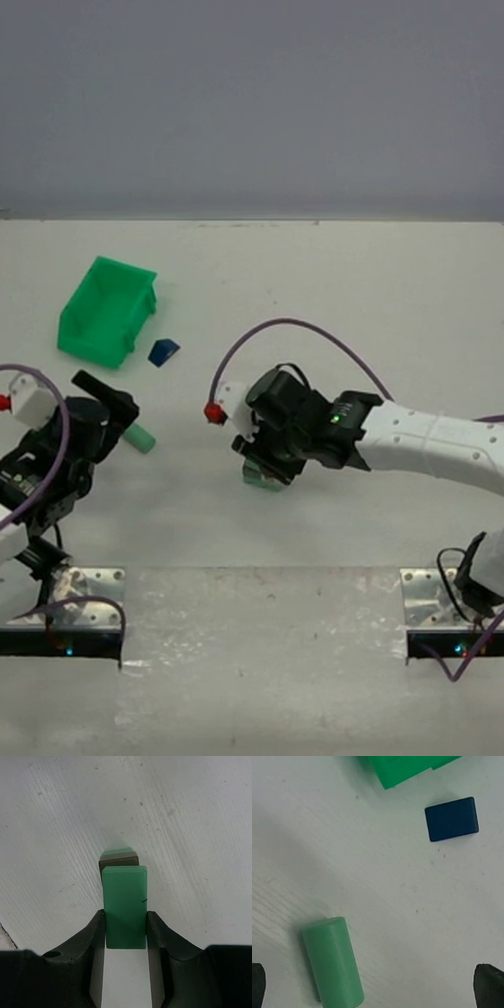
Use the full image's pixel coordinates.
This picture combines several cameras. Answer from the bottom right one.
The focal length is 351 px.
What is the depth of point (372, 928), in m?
0.267
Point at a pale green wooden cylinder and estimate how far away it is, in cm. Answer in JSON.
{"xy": [333, 964], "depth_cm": 22.0}
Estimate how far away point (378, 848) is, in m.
0.269
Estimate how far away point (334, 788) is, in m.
0.247
